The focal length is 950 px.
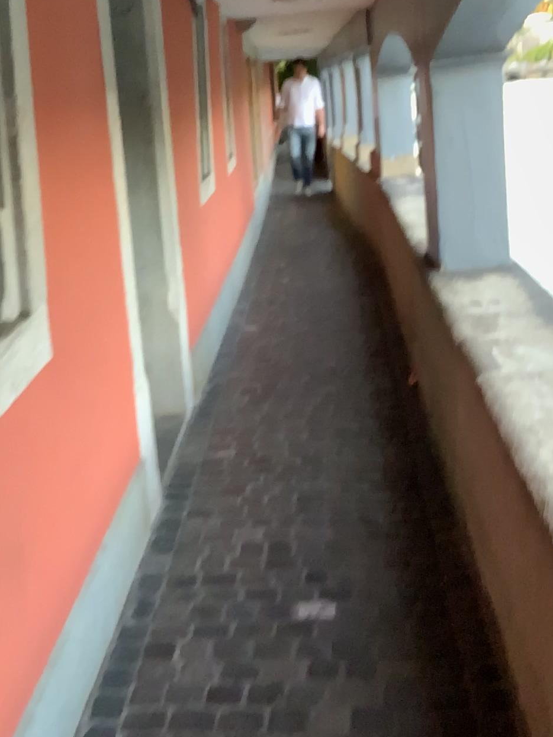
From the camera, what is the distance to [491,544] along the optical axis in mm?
2545

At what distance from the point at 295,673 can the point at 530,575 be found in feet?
2.36

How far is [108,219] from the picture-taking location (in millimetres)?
2619

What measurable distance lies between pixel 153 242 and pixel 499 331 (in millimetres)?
1627

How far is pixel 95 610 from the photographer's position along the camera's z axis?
7.96ft

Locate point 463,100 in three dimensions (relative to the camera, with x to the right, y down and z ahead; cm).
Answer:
(77, -110, 383)

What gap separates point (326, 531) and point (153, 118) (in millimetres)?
1869

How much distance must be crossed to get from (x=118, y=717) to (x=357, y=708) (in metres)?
0.55

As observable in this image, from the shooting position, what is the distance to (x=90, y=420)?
2.56m

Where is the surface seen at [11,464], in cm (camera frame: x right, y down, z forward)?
(-53, 19, 193)

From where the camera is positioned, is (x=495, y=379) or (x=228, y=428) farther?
(x=228, y=428)

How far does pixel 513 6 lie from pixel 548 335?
3.38 feet

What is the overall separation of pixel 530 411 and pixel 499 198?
185 cm

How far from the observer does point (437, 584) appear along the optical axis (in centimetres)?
279

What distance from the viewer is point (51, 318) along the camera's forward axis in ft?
7.57

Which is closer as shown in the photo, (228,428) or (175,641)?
(175,641)

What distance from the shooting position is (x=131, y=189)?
381cm

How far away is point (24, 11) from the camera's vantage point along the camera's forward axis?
7.08 ft

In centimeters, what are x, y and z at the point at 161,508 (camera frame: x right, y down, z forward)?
(-40, 48, 334)

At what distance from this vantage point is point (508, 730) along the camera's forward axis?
2.15 metres
